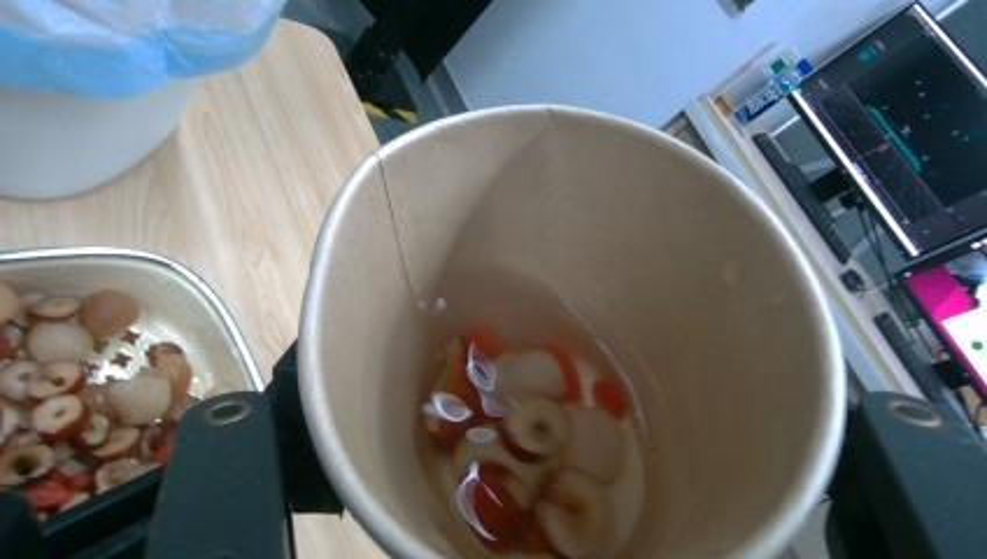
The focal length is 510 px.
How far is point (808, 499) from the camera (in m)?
0.059
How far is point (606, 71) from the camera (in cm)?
147.5
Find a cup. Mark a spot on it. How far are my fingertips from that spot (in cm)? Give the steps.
Where the fingertips would meet: at (531, 318), depth: about 11.2 cm
Cup: at (650, 234), depth: about 10.9 cm
Ahead = object depth - fingertip depth = 10.9 - 11.2 = -0.3 cm
Right of the fingertips: about 2.6 cm
Down from the fingertips: about -1.8 cm
Total distance = sqrt(ahead^2 + right^2 + down^2) = sqrt((-0.3)^2 + 2.6^2 + (-1.8)^2) = 3.2 cm
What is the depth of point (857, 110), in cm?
143.9
